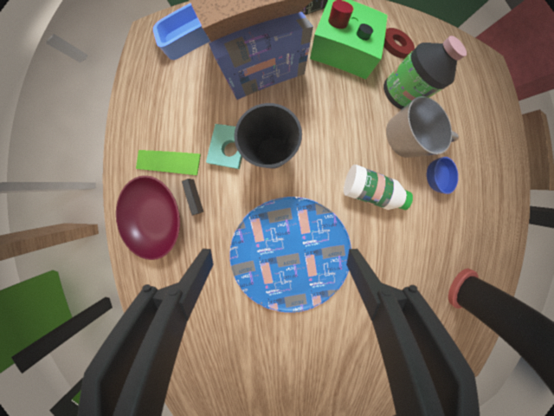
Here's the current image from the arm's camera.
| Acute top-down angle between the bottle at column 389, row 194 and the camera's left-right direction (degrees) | 16 |
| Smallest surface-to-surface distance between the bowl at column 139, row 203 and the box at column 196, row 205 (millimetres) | 16 |
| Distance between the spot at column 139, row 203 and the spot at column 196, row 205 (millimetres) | 123 |
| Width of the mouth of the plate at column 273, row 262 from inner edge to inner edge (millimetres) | 183 |
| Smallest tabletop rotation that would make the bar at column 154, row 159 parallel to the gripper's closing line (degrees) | 8 |
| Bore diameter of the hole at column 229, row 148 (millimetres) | 25 |
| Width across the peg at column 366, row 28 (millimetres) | 22 |
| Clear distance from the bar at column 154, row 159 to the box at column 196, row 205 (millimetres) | 6 |
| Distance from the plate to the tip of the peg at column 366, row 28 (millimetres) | 18 |
